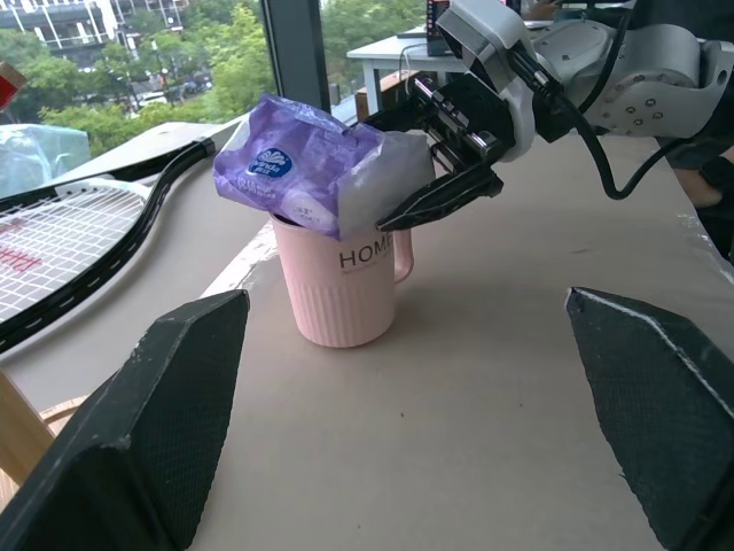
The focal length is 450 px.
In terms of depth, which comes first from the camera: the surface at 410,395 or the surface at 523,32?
the surface at 523,32
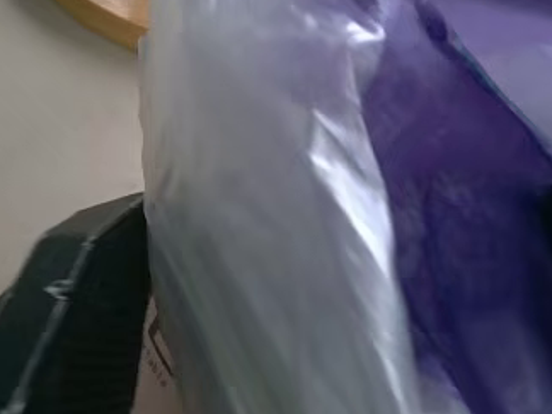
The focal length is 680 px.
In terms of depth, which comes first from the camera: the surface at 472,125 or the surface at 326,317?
the surface at 326,317
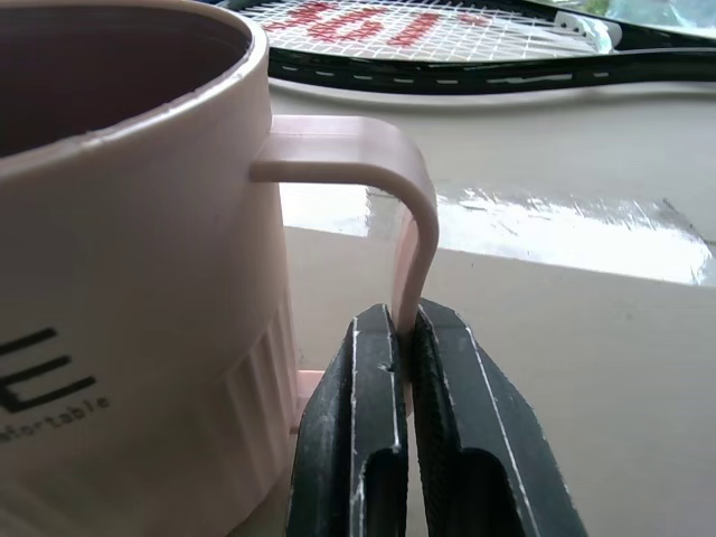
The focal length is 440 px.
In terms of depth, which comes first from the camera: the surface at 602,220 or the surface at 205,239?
the surface at 205,239
